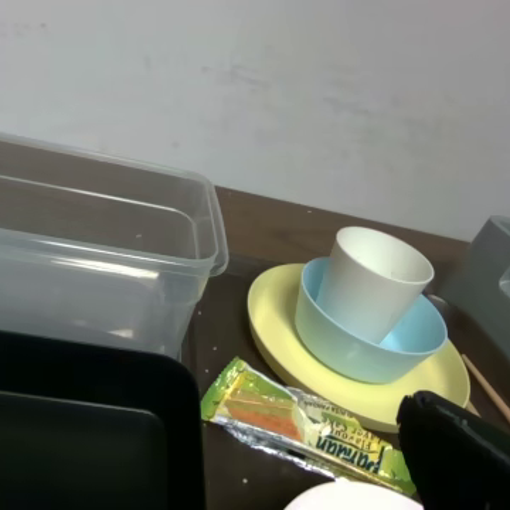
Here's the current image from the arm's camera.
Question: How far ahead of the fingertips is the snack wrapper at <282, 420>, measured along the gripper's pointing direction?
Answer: 15.2 cm

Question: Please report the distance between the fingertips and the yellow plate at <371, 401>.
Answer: 28.6 cm

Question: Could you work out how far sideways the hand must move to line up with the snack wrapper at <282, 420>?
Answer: 6.1 cm right

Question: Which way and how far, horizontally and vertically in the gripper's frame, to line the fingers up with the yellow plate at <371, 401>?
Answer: 13.4 cm right, 17.2 cm down

